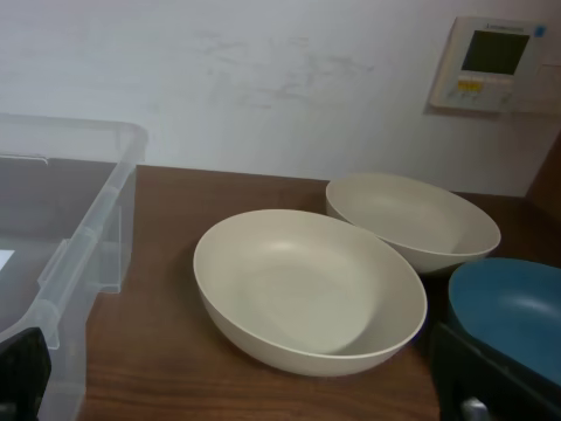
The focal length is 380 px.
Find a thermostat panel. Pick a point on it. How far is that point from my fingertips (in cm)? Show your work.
Where the fingertips would meet: pixel (229, 348), depth ≈ 9.5 cm
Thermostat panel: pixel (489, 64), depth ≈ 53.1 cm
Ahead = object depth - fingertip depth = 53.1 - 9.5 = 43.6 cm
Right of the fingertips ≈ 36.6 cm
Down from the fingertips ≈ -23.9 cm
Total distance = sqrt(ahead^2 + right^2 + down^2) = sqrt(43.6^2 + 36.6^2 + (-23.9)^2) = 61.7 cm
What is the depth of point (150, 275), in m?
0.378
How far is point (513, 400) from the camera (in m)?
0.063
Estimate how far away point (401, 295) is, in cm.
33.5
